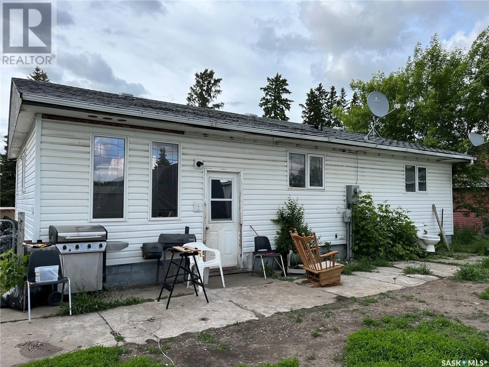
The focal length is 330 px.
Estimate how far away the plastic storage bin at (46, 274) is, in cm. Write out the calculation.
Opposite edges: (35, 274), (58, 272)
Real size ≈ 31.4 cm
Apparent size = √((58 - 35)² + (274 - 272)²) = 23 px
Depth = focal length × real size / apparent size = 330 × 31.4 / 23 = 450.5 cm
